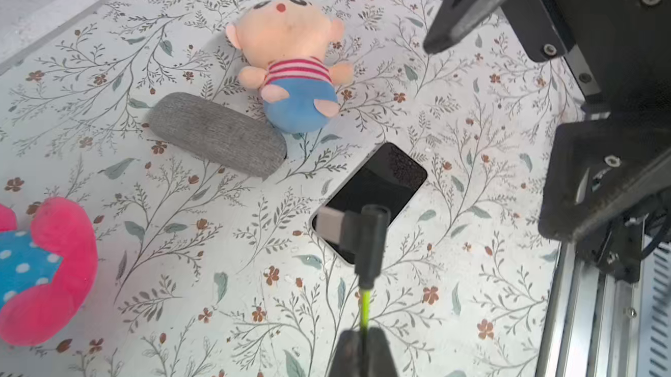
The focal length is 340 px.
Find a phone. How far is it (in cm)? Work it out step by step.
Pixel: (389, 178)
Opposite edges: (355, 171), (401, 209)
Span in pixels = sqrt((401 - 355)^2 + (209 - 171)^2) = 60 px
Real span ≈ 6.9 cm
Distance from the camera = focal length * real span / span in pixels = 340 * 6.9 / 60 = 39.1 cm
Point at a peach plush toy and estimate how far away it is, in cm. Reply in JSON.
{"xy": [284, 34], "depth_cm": 39.9}
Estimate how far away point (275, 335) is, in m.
0.322
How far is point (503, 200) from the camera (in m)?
0.422
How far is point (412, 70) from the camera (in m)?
0.507
